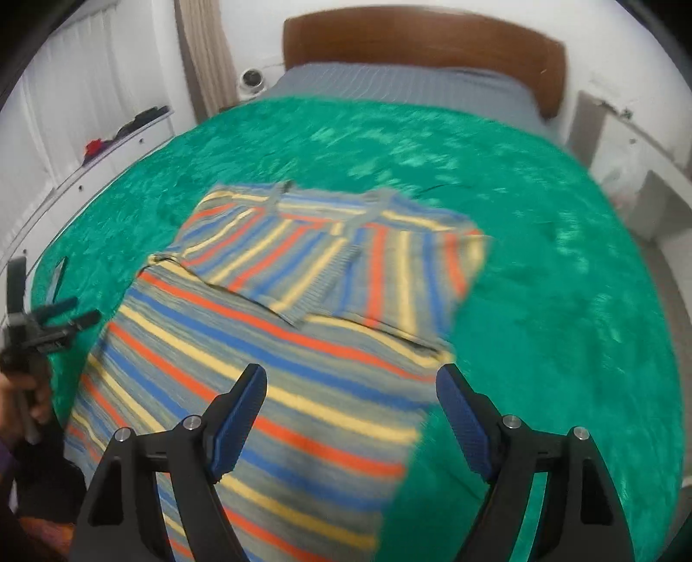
camera depth of the spot at column 213, row 299:
10.2 in
camera depth of the spot at column 317, row 183:
15.6 in
camera depth of the spot at column 324, row 344:
8.7 in
camera depth of the spot at column 345, row 75:
41.6 in
camera depth of the spot at column 376, row 215:
13.0 in
camera depth of the spot at column 272, row 294:
10.1 in
depth of the spot at column 301, row 279:
10.6 in
the spot at column 345, row 75 to the spot at column 301, row 279 straight line:
55.2 in
